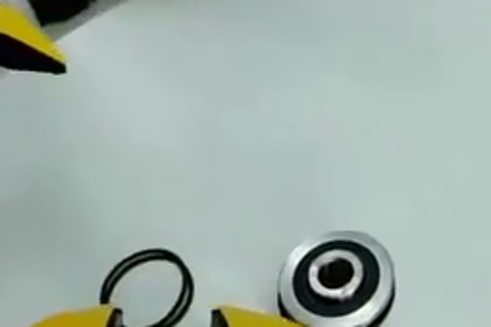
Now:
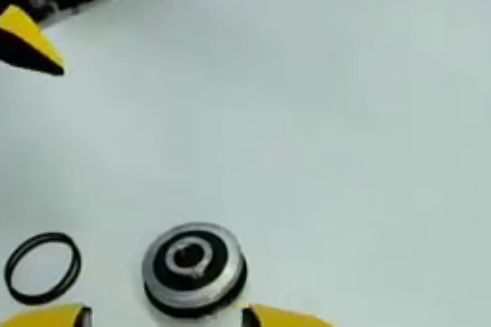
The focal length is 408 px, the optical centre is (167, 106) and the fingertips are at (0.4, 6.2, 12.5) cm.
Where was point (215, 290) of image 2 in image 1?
[369, 313]
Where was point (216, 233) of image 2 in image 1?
[358, 242]
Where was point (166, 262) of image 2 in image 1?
[310, 282]
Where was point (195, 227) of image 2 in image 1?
[335, 241]
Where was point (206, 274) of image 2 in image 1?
[358, 294]
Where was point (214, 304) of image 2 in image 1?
out of view
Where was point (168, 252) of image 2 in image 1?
[311, 270]
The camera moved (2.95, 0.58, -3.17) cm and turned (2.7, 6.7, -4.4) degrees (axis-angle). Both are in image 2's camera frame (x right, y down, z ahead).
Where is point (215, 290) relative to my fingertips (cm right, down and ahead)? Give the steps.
Match in image 1: (369, 313)
Lens distortion: too large to triangulate
Estimated depth ~ 14.5 cm
Right of the camera ~ 1.8 cm
Down from the camera ~ 7.1 cm
Offset = (right, down, depth) - fingertips = (1.8, 7.1, 14.5) - (0.4, 6.2, 12.5) = (1.4, 0.9, 2.0) cm
Between the fingers? no
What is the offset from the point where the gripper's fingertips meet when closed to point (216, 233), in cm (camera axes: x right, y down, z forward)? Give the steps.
Match in image 1: (358, 242)
Lens distortion: too large to triangulate
Estimated depth ~ 16.7 cm
Right of the camera ~ 2.1 cm
Down from the camera ~ 5.4 cm
Offset = (right, down, depth) - fingertips = (2.1, 5.4, 16.7) - (0.4, 6.2, 12.5) = (1.7, -0.8, 4.2) cm
Between the fingers? no
